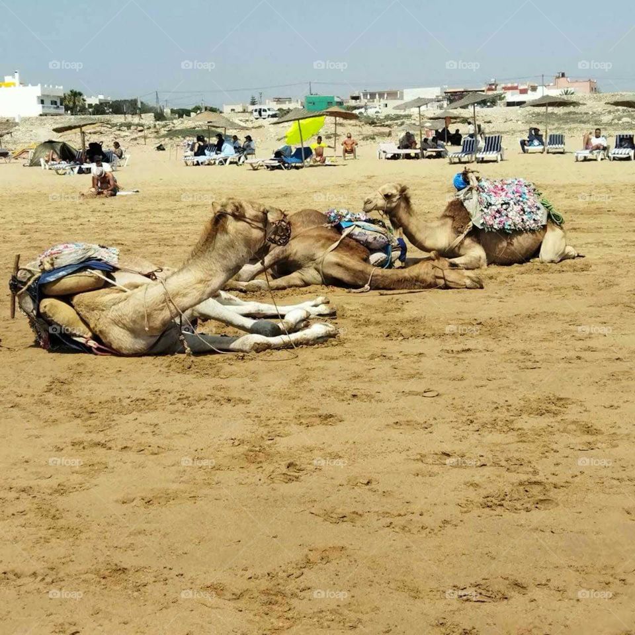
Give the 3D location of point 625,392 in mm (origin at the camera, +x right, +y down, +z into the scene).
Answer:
(2213, 540, 6500)

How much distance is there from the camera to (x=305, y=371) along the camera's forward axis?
7352mm

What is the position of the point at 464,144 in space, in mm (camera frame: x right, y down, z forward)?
(5291, -6246, 32656)

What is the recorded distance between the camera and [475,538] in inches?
179

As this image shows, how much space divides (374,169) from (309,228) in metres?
20.8

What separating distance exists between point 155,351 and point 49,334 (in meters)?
0.98

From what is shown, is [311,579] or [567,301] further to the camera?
[567,301]

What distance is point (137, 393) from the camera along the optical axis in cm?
696

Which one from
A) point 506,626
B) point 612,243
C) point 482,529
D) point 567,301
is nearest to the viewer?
point 506,626

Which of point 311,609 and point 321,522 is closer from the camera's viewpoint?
point 311,609

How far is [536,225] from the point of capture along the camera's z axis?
11312mm

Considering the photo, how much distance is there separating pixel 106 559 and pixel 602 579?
7.81ft

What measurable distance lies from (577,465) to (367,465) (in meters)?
1.23

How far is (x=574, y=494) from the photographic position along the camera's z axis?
4941 mm

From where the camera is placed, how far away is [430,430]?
595cm

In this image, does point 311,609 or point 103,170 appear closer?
point 311,609

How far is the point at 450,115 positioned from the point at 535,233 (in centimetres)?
3440

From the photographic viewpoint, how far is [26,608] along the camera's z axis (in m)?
4.11

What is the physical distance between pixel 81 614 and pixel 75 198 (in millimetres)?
20849

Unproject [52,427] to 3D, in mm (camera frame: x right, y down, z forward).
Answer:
(-1861, 774, 6352)

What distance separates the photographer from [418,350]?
7.91 metres

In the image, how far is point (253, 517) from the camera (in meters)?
4.86

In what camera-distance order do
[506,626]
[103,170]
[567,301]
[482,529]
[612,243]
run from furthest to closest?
1. [103,170]
2. [612,243]
3. [567,301]
4. [482,529]
5. [506,626]
